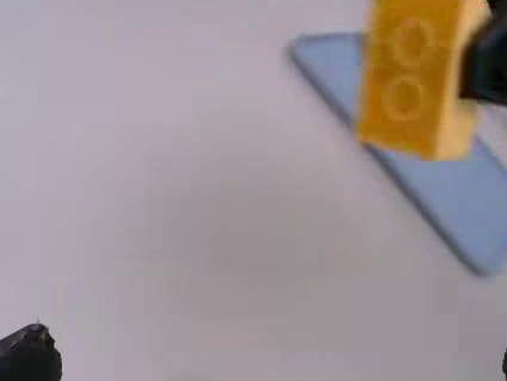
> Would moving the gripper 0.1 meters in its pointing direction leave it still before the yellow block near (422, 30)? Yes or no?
no
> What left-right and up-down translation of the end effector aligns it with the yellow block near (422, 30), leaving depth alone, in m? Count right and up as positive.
0.039, 0.055
